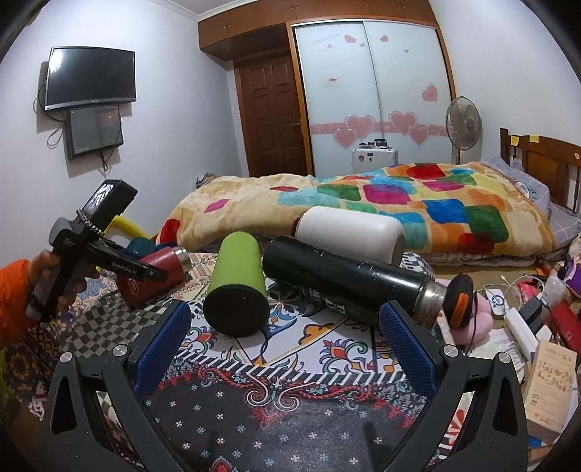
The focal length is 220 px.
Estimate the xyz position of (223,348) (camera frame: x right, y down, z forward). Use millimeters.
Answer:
(-60, 107, 201)

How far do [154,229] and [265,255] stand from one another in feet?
5.055

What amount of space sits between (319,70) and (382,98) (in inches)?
25.30

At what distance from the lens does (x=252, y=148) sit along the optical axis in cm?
276.3

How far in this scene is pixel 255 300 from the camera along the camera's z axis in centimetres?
20.1

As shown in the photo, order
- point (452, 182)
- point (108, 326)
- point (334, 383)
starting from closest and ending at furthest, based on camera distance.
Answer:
point (334, 383)
point (108, 326)
point (452, 182)

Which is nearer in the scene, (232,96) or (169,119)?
(169,119)

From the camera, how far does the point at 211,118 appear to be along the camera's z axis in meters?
2.156

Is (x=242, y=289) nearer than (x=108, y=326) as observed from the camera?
Yes

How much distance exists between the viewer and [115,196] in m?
0.192

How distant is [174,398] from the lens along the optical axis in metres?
0.142

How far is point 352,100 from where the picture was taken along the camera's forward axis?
5.608ft

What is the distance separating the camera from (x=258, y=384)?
0.520ft

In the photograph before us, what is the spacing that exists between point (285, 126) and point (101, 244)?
2.740m

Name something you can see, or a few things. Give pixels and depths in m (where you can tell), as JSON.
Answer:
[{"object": "black flask", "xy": [349, 283], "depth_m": 0.195}, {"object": "box", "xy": [548, 389]}, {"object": "green cup", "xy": [238, 287], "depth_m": 0.195}]

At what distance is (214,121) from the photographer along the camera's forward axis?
2.211m

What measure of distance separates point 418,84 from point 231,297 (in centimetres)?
234.5

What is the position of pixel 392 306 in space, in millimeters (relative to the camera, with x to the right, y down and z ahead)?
(55, 33, 101)
